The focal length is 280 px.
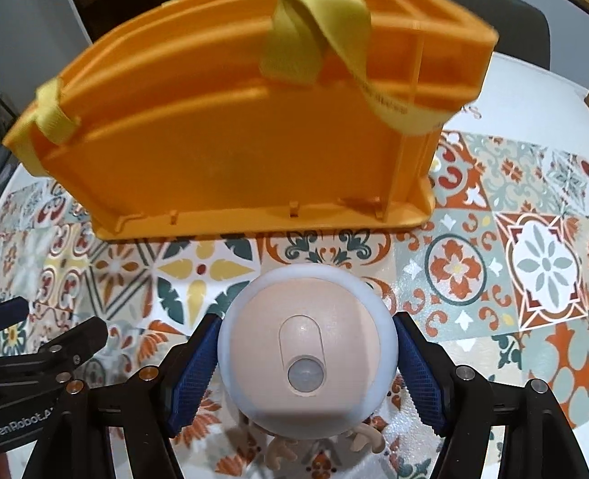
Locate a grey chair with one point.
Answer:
(506, 15)

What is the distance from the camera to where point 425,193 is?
0.564 feet

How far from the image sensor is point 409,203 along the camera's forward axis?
7.12 inches

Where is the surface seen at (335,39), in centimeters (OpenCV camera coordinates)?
(1.2, -6.2, 7.0)

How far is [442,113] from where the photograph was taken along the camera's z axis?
0.10 metres

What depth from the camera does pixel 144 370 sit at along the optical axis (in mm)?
75

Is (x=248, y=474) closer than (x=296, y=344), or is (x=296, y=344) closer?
(x=296, y=344)

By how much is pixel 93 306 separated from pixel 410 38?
0.28 metres

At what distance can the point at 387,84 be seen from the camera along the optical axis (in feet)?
0.30

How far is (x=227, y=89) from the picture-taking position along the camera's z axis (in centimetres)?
10.1

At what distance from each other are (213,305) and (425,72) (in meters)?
0.18

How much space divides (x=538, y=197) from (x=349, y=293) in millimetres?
236

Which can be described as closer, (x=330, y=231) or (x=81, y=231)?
(x=330, y=231)

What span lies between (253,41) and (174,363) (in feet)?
0.37

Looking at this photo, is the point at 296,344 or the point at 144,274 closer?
the point at 296,344

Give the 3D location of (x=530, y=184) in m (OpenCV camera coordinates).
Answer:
(0.228, -0.055, 0.196)

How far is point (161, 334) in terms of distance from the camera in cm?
17.7

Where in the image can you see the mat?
(529, 259)

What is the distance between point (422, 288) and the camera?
0.17 m
